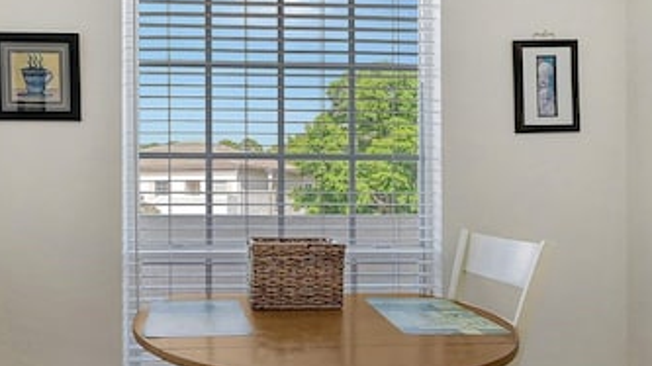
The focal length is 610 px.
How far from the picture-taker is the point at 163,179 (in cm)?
226

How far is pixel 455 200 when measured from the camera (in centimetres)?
239

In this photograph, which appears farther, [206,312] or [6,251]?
[6,251]

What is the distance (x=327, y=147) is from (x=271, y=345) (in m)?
1.17

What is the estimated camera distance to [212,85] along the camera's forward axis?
2294mm

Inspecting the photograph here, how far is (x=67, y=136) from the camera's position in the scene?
84.1 inches

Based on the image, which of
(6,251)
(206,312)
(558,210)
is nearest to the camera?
(206,312)

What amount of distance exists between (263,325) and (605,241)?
1.56 meters

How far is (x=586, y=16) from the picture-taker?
8.19 feet

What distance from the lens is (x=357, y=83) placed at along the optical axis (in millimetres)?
2411

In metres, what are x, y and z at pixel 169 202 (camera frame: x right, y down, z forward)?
(-0.60, 0.08, 2.26)

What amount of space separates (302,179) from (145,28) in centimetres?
83

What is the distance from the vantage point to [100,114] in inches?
85.0

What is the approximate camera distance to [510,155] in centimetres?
243

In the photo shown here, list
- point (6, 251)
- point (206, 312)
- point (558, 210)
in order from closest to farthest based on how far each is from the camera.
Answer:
point (206, 312) < point (6, 251) < point (558, 210)

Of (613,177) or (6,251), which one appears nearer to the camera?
(6,251)

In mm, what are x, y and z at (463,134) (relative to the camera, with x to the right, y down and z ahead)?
(515, -186, 2404)

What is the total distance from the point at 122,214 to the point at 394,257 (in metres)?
1.06

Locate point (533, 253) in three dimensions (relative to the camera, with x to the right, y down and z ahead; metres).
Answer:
(0.54, 0.19, 1.67)

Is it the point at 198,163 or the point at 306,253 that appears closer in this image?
the point at 306,253

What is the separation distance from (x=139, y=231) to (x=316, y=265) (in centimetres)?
82

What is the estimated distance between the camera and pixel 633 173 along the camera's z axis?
2452mm

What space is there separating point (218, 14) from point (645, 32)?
5.21 feet
